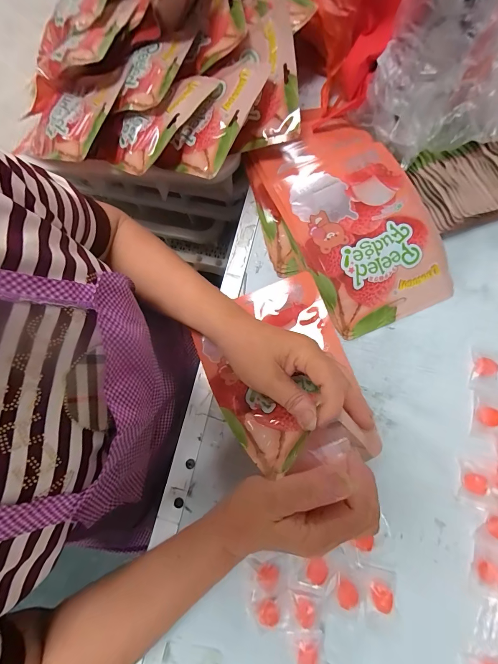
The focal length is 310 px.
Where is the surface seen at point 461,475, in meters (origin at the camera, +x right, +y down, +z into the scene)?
(0.224, 0.151, 0.322)

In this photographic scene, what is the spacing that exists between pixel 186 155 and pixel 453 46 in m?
0.31

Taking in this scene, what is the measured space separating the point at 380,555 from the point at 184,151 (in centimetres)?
49.7

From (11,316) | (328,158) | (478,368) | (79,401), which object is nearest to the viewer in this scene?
(11,316)

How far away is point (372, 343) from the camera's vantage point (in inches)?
14.40

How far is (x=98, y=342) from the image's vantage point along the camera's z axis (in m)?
0.24

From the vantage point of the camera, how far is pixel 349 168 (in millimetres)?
397

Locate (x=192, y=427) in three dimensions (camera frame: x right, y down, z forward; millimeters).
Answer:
(-64, 107, 342)

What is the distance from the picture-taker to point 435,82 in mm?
336

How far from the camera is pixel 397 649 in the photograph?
0.948ft

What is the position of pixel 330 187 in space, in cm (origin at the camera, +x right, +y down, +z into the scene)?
(10.2, -18.0, 37.9)

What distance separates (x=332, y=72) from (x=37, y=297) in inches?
20.43

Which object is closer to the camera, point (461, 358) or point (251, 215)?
point (461, 358)

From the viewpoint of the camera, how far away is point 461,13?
1.000 ft

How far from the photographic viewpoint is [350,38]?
1.326 ft

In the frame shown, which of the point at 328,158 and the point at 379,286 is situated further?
the point at 328,158

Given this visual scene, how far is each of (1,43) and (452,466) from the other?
94.3 centimetres

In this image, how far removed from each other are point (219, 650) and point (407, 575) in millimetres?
196

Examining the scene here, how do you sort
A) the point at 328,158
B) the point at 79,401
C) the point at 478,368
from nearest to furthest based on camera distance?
the point at 79,401 → the point at 478,368 → the point at 328,158

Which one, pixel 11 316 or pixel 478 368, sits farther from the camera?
pixel 478 368

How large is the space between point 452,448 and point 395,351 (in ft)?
0.38

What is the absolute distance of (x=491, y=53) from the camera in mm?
317

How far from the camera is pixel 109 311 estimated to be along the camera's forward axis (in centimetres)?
23.7
